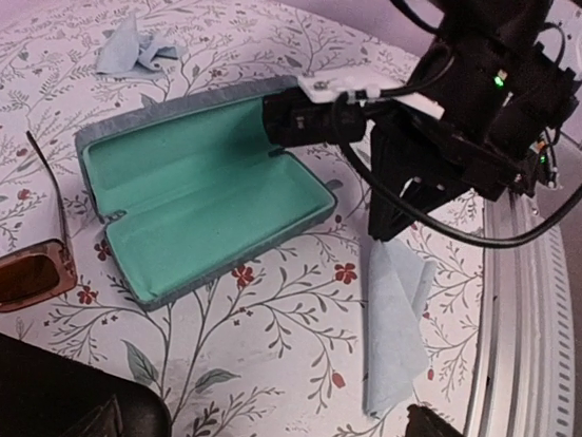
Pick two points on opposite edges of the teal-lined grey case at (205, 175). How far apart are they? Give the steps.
Real size ≈ 11.0 cm
Edges: (179, 99), (236, 266)
Size in pixels = √((236 - 179)² + (266 - 99)²) = 176 px
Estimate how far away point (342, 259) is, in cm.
25.7
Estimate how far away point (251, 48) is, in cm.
41.2
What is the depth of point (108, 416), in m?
0.088
